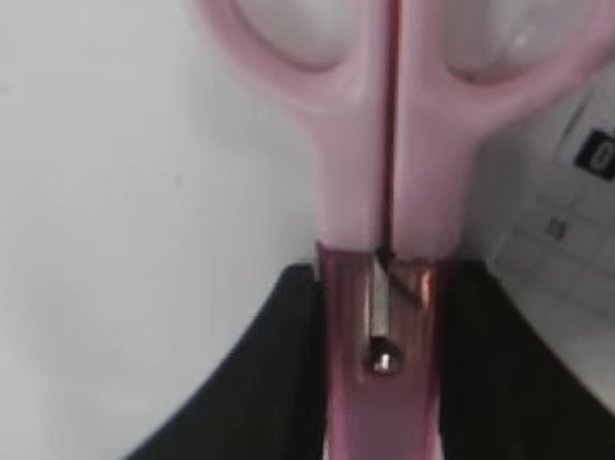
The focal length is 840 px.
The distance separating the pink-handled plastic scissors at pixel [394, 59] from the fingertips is 37 mm.
